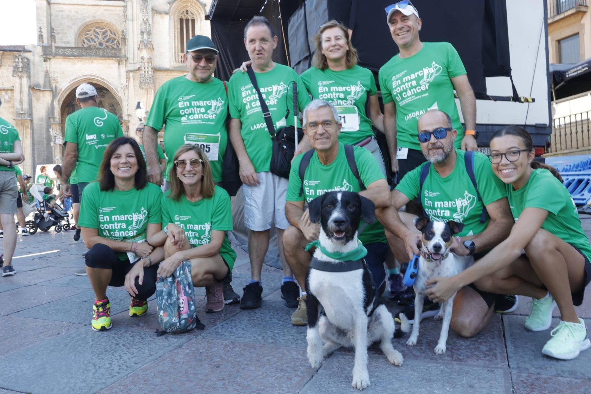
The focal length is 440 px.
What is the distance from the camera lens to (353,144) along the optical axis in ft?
12.4

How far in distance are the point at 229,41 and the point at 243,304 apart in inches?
288

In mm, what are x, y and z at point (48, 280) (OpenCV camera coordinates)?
(-2999, 1006, 5363)

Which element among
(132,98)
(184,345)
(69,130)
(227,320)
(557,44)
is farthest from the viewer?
(132,98)

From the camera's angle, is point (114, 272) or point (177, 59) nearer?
point (114, 272)

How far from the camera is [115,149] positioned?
3.44 meters

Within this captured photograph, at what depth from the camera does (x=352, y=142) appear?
381 centimetres

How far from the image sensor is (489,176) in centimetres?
296

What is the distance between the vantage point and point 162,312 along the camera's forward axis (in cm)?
304

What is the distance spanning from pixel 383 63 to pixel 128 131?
32.9 metres

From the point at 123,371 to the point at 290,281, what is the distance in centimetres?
164

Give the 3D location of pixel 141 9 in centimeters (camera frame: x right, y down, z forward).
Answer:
(-1166, -1424, 3317)

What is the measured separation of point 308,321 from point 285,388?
1.40 feet

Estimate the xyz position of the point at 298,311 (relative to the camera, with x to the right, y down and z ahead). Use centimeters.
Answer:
(3, 84, 322)

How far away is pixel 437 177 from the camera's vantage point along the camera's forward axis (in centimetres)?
314

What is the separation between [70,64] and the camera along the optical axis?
35.3 m

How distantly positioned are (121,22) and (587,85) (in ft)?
124

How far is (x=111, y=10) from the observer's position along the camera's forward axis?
38.3 m

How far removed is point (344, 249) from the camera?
2452mm

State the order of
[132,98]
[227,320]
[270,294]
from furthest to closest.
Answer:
[132,98] → [270,294] → [227,320]

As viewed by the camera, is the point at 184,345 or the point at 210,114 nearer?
the point at 184,345

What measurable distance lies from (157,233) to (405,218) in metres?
1.92

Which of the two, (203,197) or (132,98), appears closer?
(203,197)
